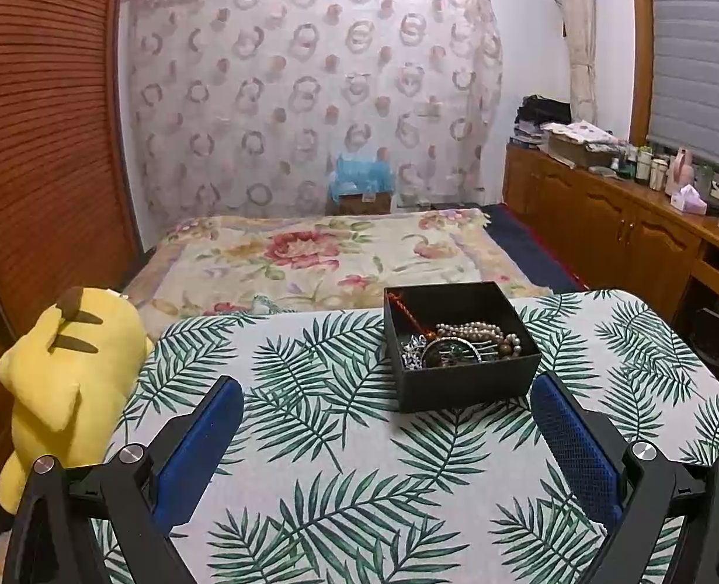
### Give me the depth of the spot at (636, 102). Answer in centimeters. Reply in plain English.
The depth at the spot at (636, 102) is 133 cm.

### Of the leaf-print tablecloth at (330, 492) and the bed at (330, 252), which one is farther from the camera? Reply in plain English.
Seen from the camera, of the bed at (330, 252) and the leaf-print tablecloth at (330, 492) the further one is the bed.

### Distance of the spot at (583, 55) from the lens in centimeters? Reply in plain English.
Judging by eye, the spot at (583, 55) is 150 cm from the camera.

### Guess how far the spot at (666, 291) is from the lens. Answer in centimeters. Reply in plain English.
Along the camera's viewing axis, the spot at (666, 291) is 103 cm out.

